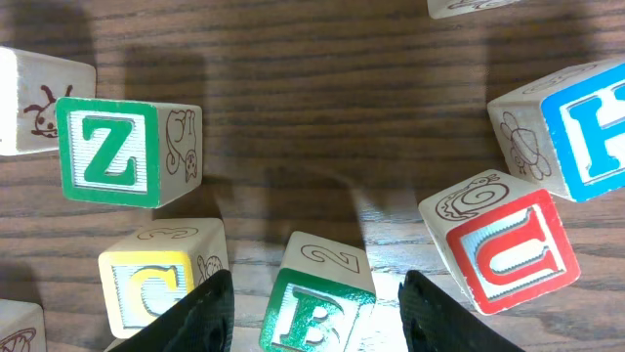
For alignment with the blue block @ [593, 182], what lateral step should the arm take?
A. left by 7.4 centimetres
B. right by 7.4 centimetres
B
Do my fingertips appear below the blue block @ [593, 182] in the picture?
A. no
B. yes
B
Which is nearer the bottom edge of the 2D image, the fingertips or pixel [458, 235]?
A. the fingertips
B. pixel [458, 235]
A
